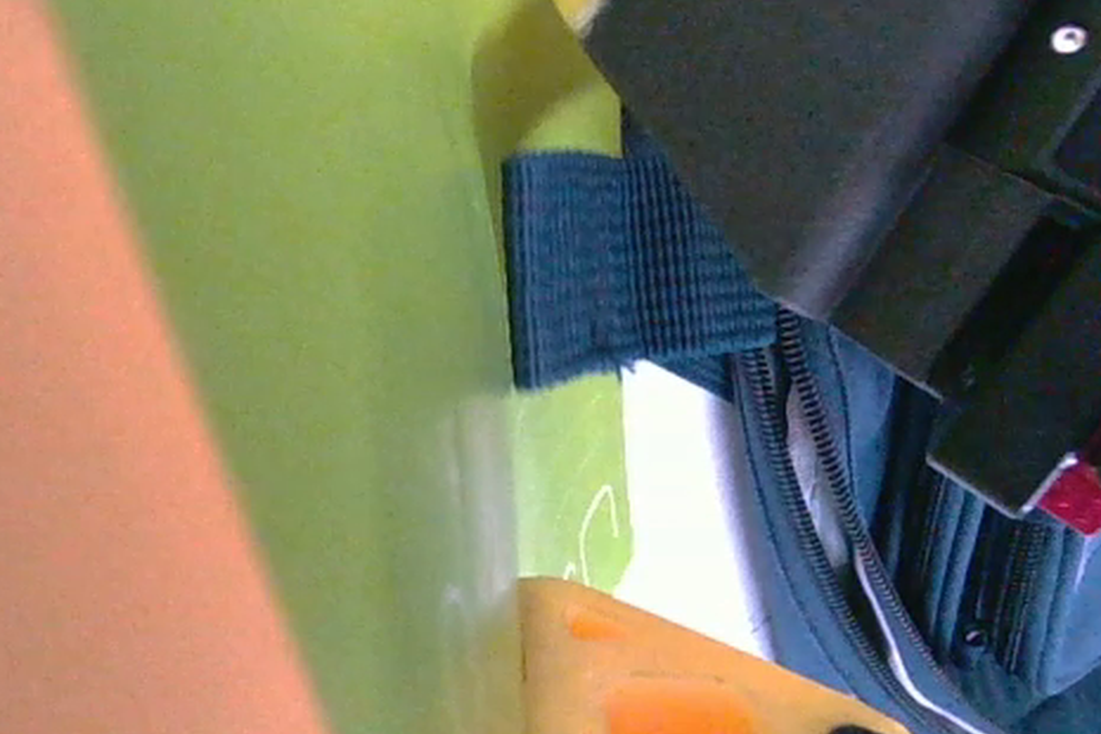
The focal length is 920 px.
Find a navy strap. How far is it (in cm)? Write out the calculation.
Location: (626, 278)
Edge pixels: (639, 152), (639, 358)
Size in the image = 358 − 152 = 206 px
True size ≈ 2.8 cm
Distance from the camera = focal length × true size / size in the image = 920 × 2.8 / 206 = 12.5 cm
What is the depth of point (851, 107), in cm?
7.8
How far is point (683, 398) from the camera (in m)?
0.184
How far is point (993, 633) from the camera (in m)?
0.235
